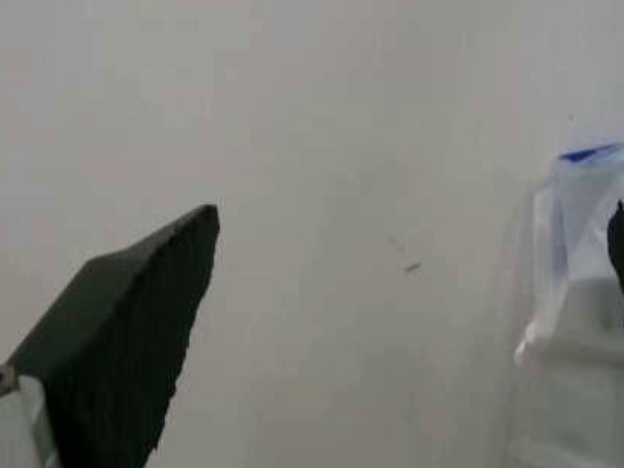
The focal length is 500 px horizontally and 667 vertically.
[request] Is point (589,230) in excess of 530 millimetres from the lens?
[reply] No
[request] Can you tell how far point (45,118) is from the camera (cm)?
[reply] It's roughly 37.7 centimetres from the lens.
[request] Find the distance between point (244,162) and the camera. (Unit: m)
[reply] Looks like 0.372 metres.
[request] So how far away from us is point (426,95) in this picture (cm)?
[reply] Somewhere near 35.8 centimetres.
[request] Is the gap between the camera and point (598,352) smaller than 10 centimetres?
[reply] No
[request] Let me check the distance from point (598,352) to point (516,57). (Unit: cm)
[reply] Approximately 16.9 centimetres.
